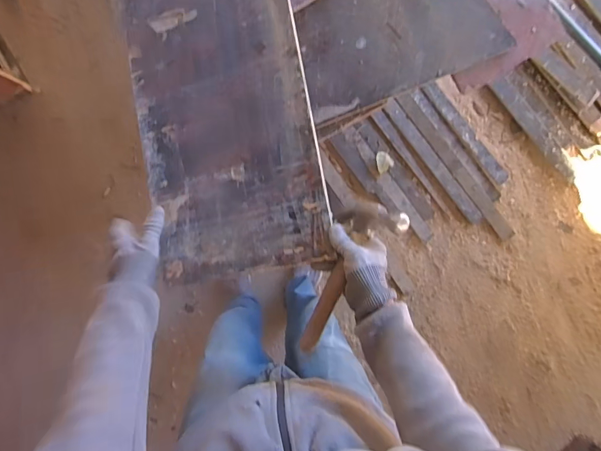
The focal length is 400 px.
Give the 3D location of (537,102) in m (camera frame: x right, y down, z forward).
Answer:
(0.875, -0.454, 1.466)

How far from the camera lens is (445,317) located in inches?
59.10

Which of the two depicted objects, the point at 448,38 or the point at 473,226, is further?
the point at 473,226

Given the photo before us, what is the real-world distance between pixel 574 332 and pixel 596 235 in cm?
37.6

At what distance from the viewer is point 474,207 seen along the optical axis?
147.0 cm

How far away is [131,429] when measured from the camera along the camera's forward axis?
0.43 metres

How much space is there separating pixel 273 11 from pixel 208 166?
0.27 metres

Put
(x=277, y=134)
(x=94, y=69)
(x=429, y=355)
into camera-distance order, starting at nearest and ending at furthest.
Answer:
(x=429, y=355), (x=277, y=134), (x=94, y=69)

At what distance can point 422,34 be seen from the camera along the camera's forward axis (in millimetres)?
941

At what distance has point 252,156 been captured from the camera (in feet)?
2.12

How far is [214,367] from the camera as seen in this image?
0.77 meters

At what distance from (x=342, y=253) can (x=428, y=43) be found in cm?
63.7

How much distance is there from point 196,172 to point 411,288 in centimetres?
106.0

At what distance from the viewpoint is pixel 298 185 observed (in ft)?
2.05

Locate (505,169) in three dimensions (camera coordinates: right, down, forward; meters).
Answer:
(0.779, -0.212, 1.516)

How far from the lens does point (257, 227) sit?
63.4 cm

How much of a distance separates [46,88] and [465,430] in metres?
1.59

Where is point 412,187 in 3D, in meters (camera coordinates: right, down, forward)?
(0.408, -0.140, 1.454)

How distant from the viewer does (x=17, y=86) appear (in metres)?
1.33

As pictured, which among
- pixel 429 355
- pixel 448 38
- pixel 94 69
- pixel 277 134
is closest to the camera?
pixel 429 355

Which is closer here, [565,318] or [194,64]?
[194,64]

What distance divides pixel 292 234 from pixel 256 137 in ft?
0.55

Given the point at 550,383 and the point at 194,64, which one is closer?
the point at 194,64
